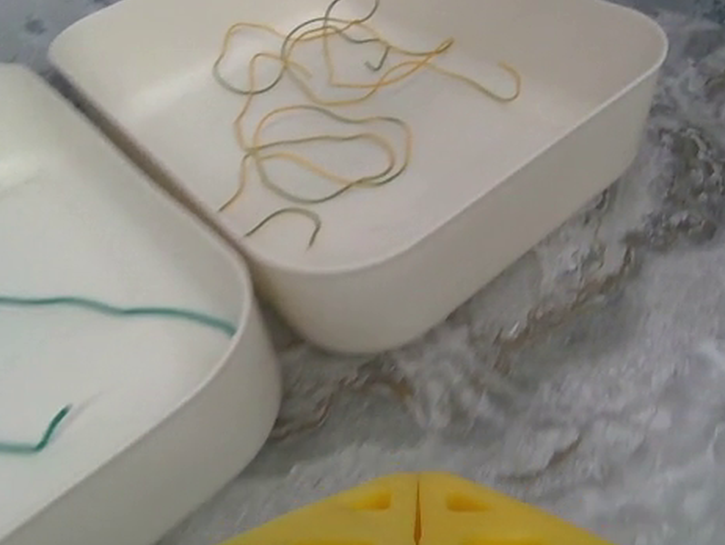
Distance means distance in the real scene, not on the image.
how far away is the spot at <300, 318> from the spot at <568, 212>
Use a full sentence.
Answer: The vector from the spot at <568, 212> to the spot at <300, 318> has a length of 15.3 cm.
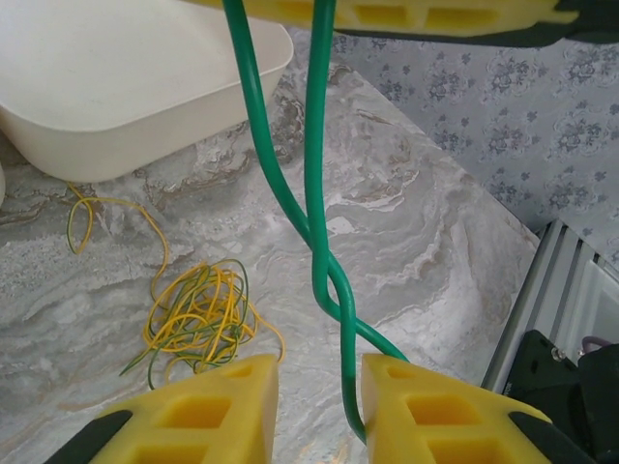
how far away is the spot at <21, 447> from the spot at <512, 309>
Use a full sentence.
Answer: The vector from the spot at <512, 309> to the spot at <21, 447> has a length of 43.9 cm.
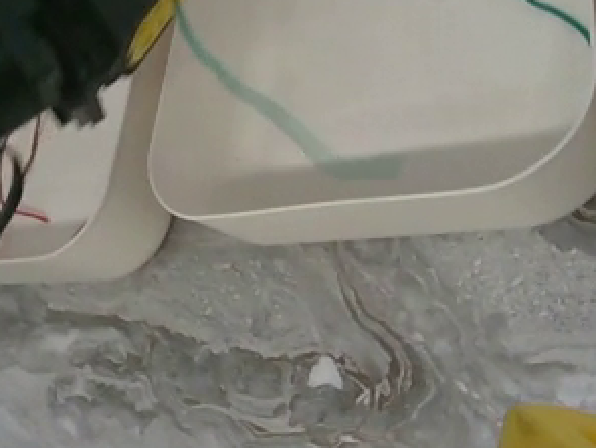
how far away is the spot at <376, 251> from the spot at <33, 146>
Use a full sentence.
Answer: The vector from the spot at <33, 146> to the spot at <376, 251> has a length of 35.5 cm.
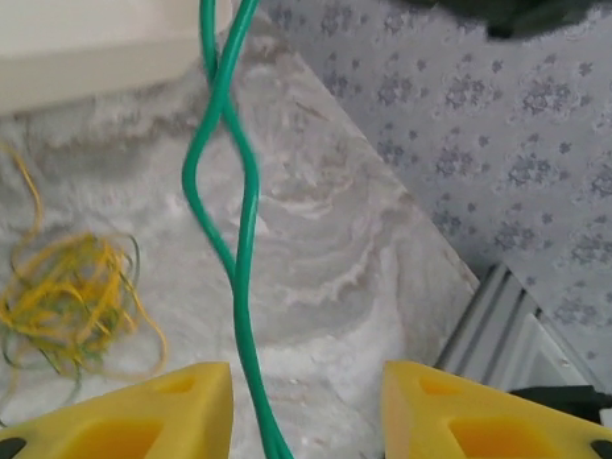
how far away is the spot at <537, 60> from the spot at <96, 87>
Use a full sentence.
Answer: The vector from the spot at <96, 87> to the spot at <537, 60> has a length of 43.7 cm.
